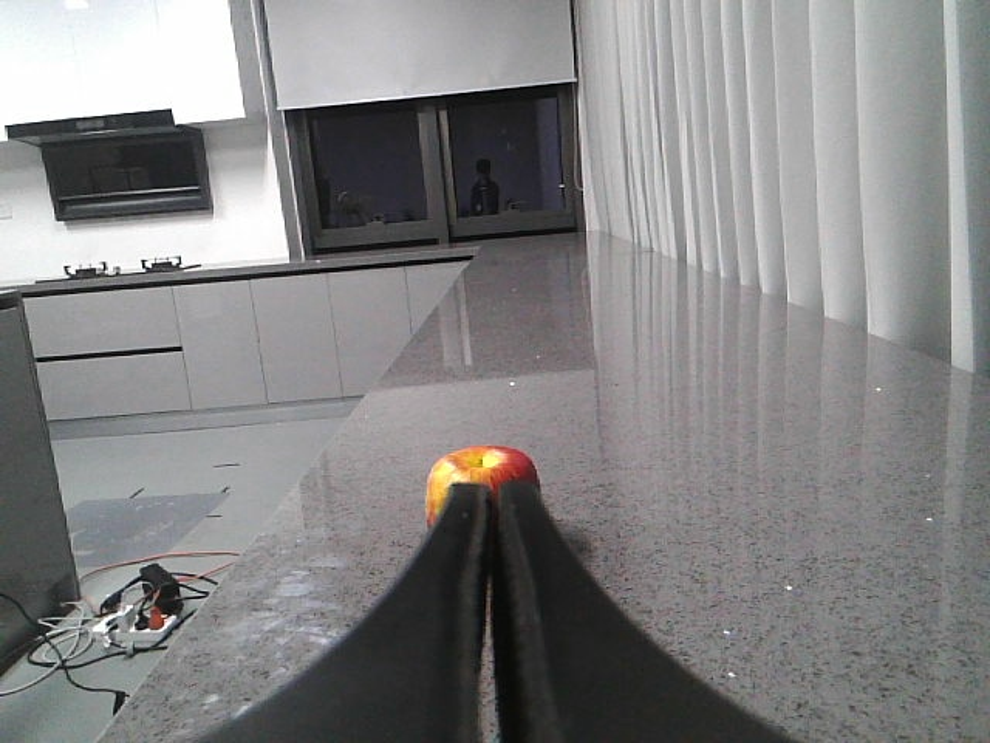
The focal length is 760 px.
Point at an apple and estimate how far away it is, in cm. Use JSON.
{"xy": [483, 465], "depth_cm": 46.4}
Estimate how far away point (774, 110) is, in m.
1.317
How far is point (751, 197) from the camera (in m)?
1.517
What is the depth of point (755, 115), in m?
1.361
